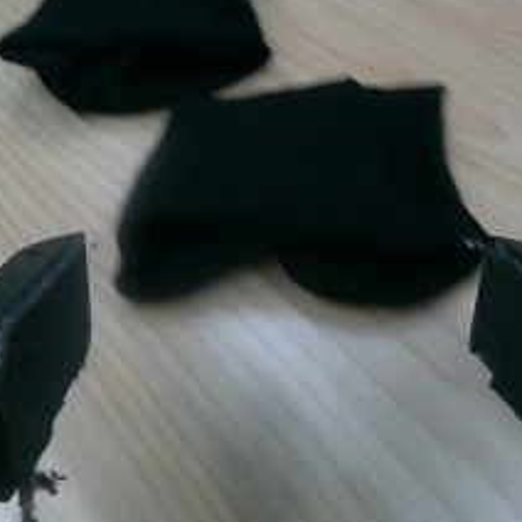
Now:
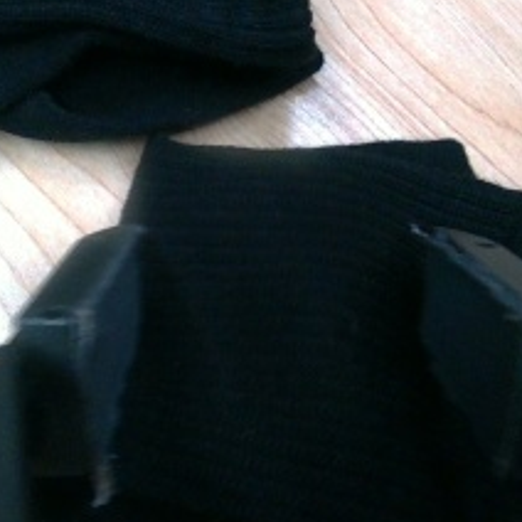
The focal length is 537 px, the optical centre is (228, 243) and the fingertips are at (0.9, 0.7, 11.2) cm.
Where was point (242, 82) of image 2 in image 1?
[226, 66]
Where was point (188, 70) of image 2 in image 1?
[195, 62]
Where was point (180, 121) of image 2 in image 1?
[197, 89]
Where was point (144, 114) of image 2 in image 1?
[176, 87]
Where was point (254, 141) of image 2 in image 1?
[240, 95]
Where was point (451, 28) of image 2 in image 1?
[349, 33]
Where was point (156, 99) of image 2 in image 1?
[181, 80]
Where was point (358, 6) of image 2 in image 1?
[289, 27]
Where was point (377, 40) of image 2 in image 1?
[305, 44]
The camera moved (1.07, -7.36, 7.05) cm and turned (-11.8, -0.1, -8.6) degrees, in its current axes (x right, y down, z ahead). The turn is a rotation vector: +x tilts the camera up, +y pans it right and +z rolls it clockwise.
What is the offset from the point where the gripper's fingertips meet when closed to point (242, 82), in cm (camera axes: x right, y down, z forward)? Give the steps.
Same point in image 1: (226, 66)
Lens distortion: small
Without the rotation = (226, 66) rotated by (11.8, 0.1, 8.6) degrees = (265, -65)
Disparity in y = -65 - 82 = -147 px
Pixels from centre = -65 - 243 = -308 px
Depth = (focal length · move down - pixels from centre · move ahead) / disparity = (537 · (-7.36) - (-308) · 7.05) / (-147) = (-3952.32 - (-2171.4)) / (-147) = -1780.92 / (-147) = 12.1 cm
Right of the camera = (x - centre x) · depth / focal length = (242 - 228) · 12.1 / 537 = 0.3 cm
Down from the camera = (y - centre y) · depth / focal length = (82 - 243) · 12.1 / 537 = -3.6 cm
From the fingertips = (right, down, depth) - fingertips = (0.3, -3.6, 12.1) - (0.9, 0.7, 11.2) = (-0.6, -4.3, 0.9) cm
Is that point where the fingertips would close? no
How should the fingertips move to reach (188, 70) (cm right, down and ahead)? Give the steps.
Same point in image 1: (195, 62)
Lens distortion: small
Without the rotation = (195, 62) rotated by (11.8, 0.1, 8.6) degrees = (232, -75)
Disparity in y = -75 - 70 = -145 px
Pixels from centre = -75 - 243 = -318 px
Depth = (focal length · move down - pixels from centre · move ahead) / disparity = (537 · (-7.36) - (-318) · 7.05) / (-145) = (-3952.32 - (-2241.9)) / (-145) = -1710.42 / (-145) = 11.8 cm
Right of the camera = (x - centre x) · depth / focal length = (188 - 228) · 11.8 / 537 = -0.9 cm
Down from the camera = (y - centre y) · depth / focal length = (70 - 243) · 11.8 / 537 = -3.8 cm
From the fingertips = (right, down, depth) - fingertips = (-0.9, -3.8, 11.8) - (0.9, 0.7, 11.2) = (-1.8, -4.5, 0.6) cm
Is that point where the fingertips would close? no
